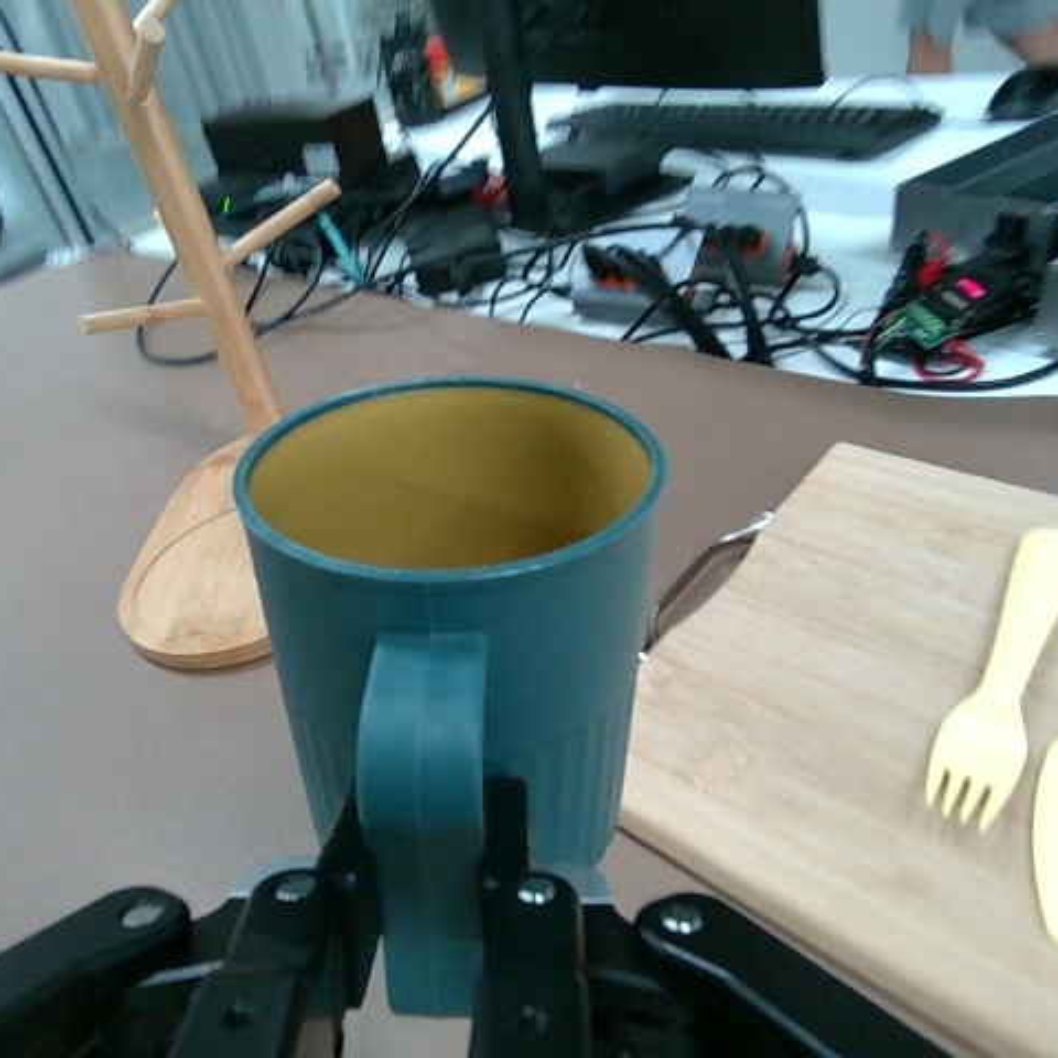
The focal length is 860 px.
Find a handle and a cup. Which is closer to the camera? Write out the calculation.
Handle: pixel (422, 710), depth ~ 11.7 cm
Cup: pixel (450, 530), depth ~ 20.5 cm
Compare the depths: 11.7 < 20.5
Closer: handle
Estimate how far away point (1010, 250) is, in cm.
55.3
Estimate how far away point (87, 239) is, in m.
1.072
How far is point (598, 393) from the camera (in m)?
0.556
